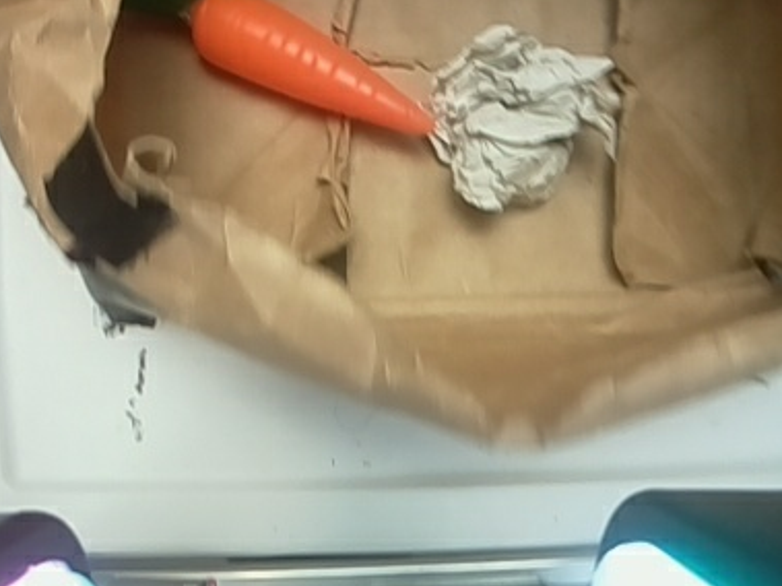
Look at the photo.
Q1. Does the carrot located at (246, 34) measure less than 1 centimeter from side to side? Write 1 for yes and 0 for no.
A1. 0

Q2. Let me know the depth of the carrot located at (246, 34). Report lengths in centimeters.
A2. 24.2

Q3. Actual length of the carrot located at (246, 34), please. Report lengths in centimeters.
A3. 9.8

